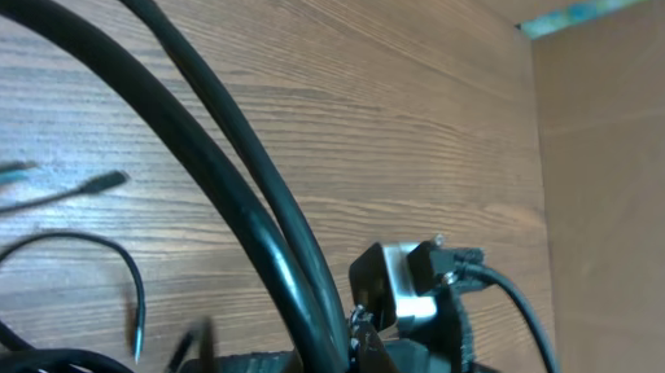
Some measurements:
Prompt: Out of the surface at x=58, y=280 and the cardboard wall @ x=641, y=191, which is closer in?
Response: The surface at x=58, y=280

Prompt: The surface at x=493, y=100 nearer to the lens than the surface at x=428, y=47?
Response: Nope

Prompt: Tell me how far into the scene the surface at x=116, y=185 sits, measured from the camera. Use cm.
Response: About 32.8 cm

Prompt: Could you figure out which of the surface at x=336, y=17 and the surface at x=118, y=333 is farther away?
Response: The surface at x=336, y=17

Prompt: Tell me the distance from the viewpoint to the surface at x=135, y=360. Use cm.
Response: About 32.1 cm

